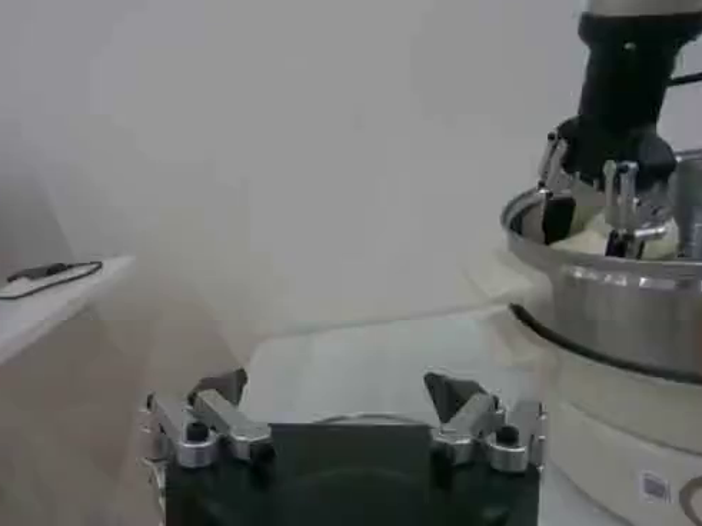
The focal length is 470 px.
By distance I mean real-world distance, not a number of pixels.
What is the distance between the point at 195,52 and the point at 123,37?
12.0 cm

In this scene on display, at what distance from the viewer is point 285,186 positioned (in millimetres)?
738

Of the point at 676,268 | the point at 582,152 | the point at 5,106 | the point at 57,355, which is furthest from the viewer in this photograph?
the point at 57,355

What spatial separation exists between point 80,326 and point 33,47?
502 millimetres

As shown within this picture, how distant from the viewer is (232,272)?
0.800m

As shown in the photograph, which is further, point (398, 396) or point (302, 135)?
point (302, 135)

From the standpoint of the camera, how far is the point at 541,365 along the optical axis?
367 millimetres

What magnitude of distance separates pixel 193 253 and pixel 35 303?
28.1cm

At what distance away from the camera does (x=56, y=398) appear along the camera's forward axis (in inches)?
37.55

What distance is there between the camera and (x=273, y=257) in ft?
2.560

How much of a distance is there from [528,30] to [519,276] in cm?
41.9

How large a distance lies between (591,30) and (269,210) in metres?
0.534

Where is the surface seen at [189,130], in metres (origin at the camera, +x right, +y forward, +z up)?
(-0.258, 0.731, 0.210)

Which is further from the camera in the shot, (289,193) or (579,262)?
(289,193)

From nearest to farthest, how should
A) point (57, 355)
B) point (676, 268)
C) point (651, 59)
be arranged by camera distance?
point (676, 268), point (651, 59), point (57, 355)

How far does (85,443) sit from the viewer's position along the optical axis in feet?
3.230

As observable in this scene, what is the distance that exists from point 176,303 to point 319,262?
284mm

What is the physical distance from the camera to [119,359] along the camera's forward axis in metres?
0.898

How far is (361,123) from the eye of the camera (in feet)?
2.264

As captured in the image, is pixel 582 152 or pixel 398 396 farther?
pixel 398 396

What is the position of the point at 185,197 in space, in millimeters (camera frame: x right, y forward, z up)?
(-278, 769, 109)

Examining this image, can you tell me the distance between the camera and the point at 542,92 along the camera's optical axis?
25.28 inches

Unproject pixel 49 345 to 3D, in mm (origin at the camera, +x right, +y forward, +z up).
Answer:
(-614, 910, -167)
